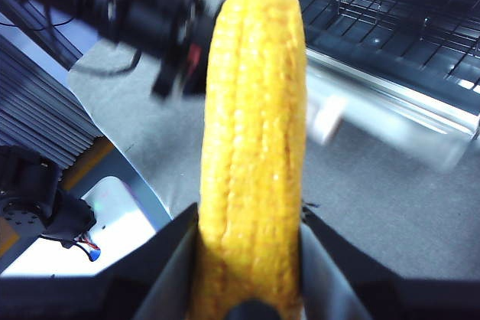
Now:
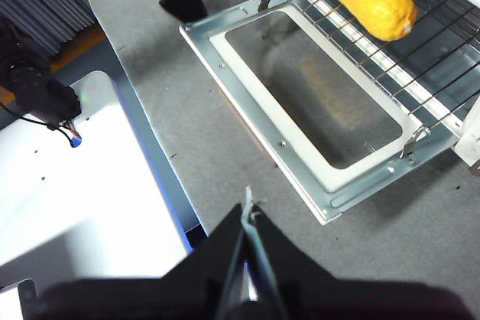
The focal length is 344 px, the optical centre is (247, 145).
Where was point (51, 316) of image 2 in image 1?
on the gripper
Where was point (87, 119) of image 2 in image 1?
[103, 227]
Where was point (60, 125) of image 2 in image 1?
[76, 241]
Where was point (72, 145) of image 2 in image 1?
[91, 259]
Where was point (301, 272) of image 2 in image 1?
on the gripper
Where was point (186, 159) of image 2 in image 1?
hidden
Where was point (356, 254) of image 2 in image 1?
hidden
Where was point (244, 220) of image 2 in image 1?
moved
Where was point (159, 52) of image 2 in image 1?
[167, 142]
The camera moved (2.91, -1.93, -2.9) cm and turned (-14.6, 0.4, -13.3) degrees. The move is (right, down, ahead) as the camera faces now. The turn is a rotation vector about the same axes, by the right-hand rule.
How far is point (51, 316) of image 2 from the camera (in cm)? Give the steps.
Same point in image 1: it moves with the camera, so can't triangulate
Depth by eye ~ 5.3 cm
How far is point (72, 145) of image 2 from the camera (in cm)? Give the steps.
Same point in image 1: (91, 259)
Lens distortion: small
With the camera's turn undone = (91, 259) rotated by (14.6, -0.4, 13.3) degrees = (82, 131)
Shift in y = 131 - 145 = -14 px
Pixels from centre = 131 - 145 = -14 px
Depth = (focal length * move down - pixels from centre * move ahead) / shift = (344 * (-1.93) - (-14) * (-2.9)) / (-14) = (-663.92 - 40.6) / (-14) = -704.52 / (-14) = 50.3 cm
